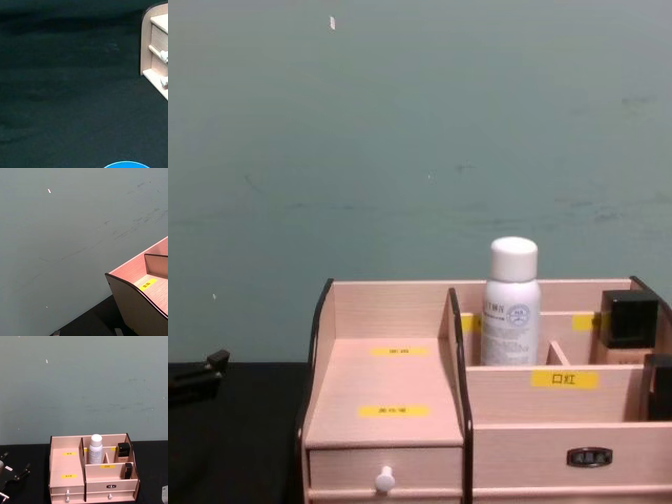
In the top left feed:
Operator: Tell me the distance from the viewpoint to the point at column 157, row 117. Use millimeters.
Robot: 297 millimeters
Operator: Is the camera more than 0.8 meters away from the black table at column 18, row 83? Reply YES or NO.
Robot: NO
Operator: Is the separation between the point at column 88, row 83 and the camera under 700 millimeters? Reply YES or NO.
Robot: YES
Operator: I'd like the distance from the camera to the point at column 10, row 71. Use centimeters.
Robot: 41.1 centimeters
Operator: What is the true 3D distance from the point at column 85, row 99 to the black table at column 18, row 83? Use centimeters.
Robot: 10.7 centimeters
